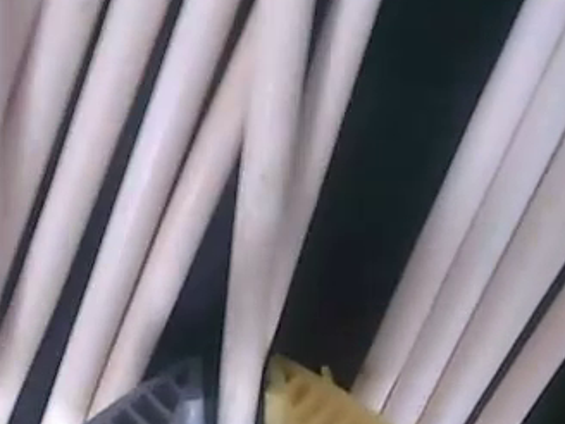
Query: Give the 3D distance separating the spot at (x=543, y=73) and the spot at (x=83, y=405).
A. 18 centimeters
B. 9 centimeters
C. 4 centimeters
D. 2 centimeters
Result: B.
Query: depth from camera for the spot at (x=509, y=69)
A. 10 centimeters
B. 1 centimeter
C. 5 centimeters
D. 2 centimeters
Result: A.
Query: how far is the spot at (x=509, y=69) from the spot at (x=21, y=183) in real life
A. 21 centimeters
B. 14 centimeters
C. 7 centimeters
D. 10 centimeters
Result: C.
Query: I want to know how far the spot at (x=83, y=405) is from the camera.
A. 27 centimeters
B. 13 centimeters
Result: B.
